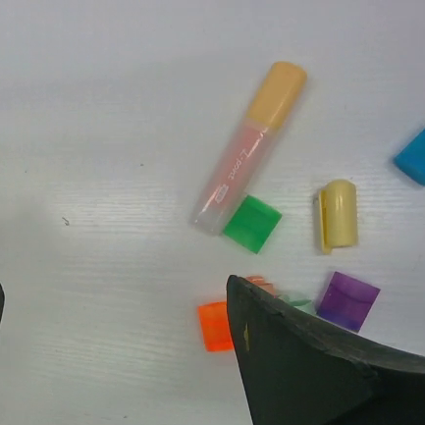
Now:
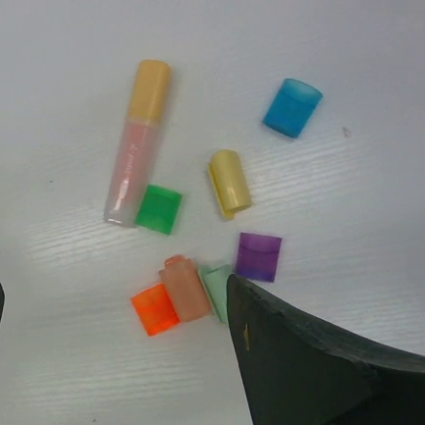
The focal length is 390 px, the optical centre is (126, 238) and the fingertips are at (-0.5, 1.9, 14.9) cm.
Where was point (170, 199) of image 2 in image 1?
[267, 217]
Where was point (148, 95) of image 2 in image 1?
[274, 101]
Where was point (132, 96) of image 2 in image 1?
[255, 97]
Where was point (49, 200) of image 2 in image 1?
[134, 184]
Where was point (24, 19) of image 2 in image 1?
out of view
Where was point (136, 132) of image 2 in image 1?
[251, 137]
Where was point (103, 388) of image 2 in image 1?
[142, 386]
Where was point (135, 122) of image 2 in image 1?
[253, 126]
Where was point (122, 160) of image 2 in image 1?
[227, 162]
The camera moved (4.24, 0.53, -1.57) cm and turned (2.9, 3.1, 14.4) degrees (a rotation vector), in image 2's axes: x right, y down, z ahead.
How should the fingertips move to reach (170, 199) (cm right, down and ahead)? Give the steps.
Same point in image 1: (267, 217)
Lens distortion: small
Without the rotation = (267, 217) rotated by (-2.9, -3.1, -14.4) degrees = (236, 206)
Disparity in x = 236 − 170 = 66 px
Pixels from centre = 236 − 126 = 110 px
Depth = (focal length × move right − pixels from centre × move ahead) / disparity = (390 × 4.24 − 110 × (-1.57)) / 66 = (1653.6 − (-172.7)) / 66 = 1826.3 / 66 = 27.7 cm
Right of the camera = (x − centre x) × depth / focal length = (170 − 126) × 27.7 / 390 = 3.1 cm
Down from the camera = (y − centre y) × depth / focal length = (199 − 238) × 27.7 / 390 = -2.8 cm
From the fingertips = (right, down, depth) − fingertips = (3.1, -2.8, 27.7) − (-0.5, 1.9, 14.9) = (3.6, -4.7, 12.8) cm
Between the fingers? no
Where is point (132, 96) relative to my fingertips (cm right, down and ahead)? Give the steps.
Same point in image 1: (255, 97)
Lens distortion: small
Without the rotation = (255, 97) rotated by (-2.9, -3.1, -14.4) degrees = (195, 97)
Disparity in x = 195 − 132 = 63 px
Pixels from centre = 195 − 126 = 69 px
Depth = (focal length × move right − pixels from centre × move ahead) / disparity = (390 × 4.24 − 69 × (-1.57)) / 63 = (1653.6 − (-108.33)) / 63 = 1761.93 / 63 = 28.0 cm
Right of the camera = (x − centre x) × depth / focal length = (132 − 126) × 28.0 / 390 = 0.4 cm
Down from the camera = (y − centre y) × depth / focal length = (96 − 238) × 28.0 / 390 = -10.2 cm
From the fingertips = (right, down, depth) − fingertips = (0.4, -10.2, 28.0) − (-0.5, 1.9, 14.9) = (0.9, -12.1, 13.1) cm
Between the fingers? no
